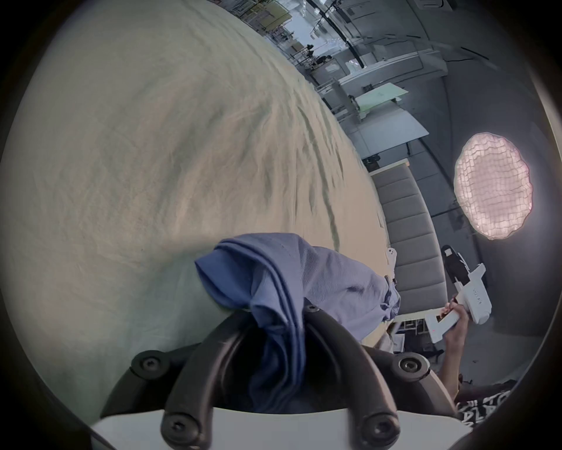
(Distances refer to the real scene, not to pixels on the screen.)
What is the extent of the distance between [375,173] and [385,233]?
703mm

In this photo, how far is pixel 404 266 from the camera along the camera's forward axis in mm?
860

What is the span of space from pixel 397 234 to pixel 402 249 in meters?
0.114

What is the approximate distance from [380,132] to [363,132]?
40.1cm

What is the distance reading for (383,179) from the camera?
118.1cm

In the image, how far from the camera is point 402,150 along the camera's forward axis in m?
6.872

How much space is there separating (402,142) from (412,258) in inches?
94.61

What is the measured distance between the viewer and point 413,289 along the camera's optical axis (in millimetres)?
764

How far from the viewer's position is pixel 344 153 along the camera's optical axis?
0.461 meters

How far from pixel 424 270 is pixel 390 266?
308mm

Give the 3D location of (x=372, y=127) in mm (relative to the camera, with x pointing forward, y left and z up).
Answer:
(2791, -1929, 2092)

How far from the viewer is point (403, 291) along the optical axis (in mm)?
804

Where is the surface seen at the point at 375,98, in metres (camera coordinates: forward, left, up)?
(2.729, -2.207, 2.960)

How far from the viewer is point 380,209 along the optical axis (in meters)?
0.941

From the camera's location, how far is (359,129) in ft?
10.001

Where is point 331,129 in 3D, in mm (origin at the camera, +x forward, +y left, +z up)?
(428, -148, 286)

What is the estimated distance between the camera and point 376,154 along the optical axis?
97.13 inches

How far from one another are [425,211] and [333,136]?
0.983 meters
